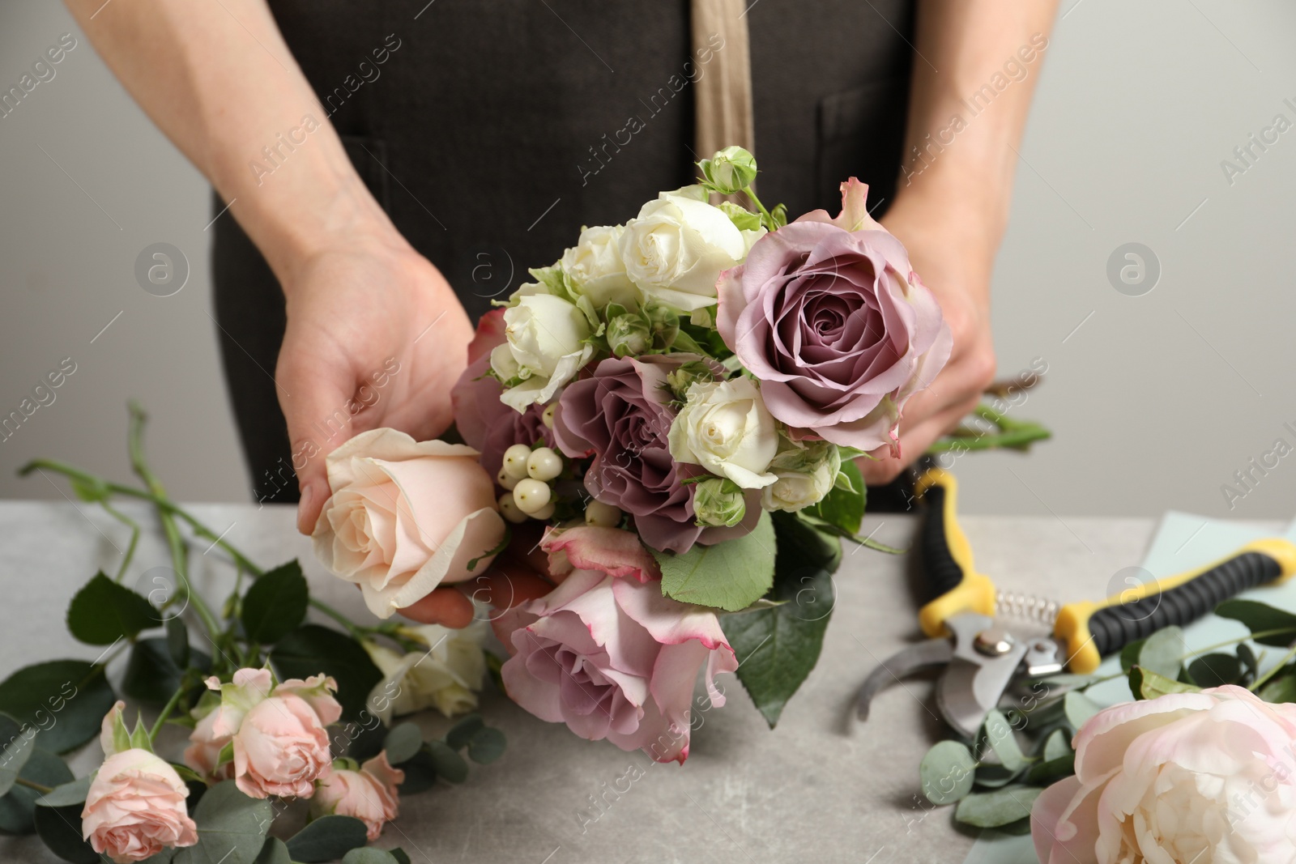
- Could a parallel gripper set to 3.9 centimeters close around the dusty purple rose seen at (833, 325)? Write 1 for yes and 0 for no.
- 0
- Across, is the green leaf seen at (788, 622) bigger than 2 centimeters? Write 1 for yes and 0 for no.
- 1
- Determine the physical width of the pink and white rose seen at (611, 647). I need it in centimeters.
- 7.7 centimeters
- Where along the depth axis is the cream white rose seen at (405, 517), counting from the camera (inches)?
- 16.5 inches
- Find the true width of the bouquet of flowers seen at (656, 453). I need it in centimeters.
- 20.0 centimeters
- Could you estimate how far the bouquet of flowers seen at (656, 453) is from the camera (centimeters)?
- 39.7 centimeters
